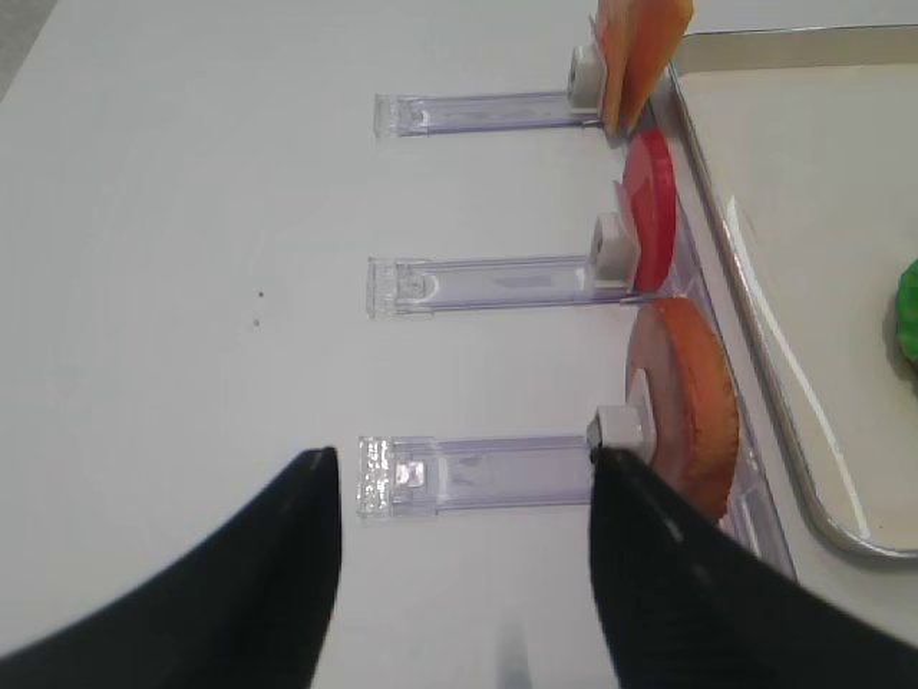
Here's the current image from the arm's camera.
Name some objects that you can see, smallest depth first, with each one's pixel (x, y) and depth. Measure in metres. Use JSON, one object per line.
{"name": "orange toy food slice", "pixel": [683, 362], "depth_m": 0.252}
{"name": "clear plastic rail", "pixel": [399, 477], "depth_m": 0.332}
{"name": "red toy tomato slice", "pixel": [650, 193], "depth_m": 0.337}
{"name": "clear plastic rail", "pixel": [395, 287], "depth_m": 0.399}
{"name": "orange toy food slice", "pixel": [636, 39], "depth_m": 0.416}
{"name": "beige tray", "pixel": [802, 145], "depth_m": 0.452}
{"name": "clear plastic rail", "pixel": [395, 115], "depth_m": 0.488}

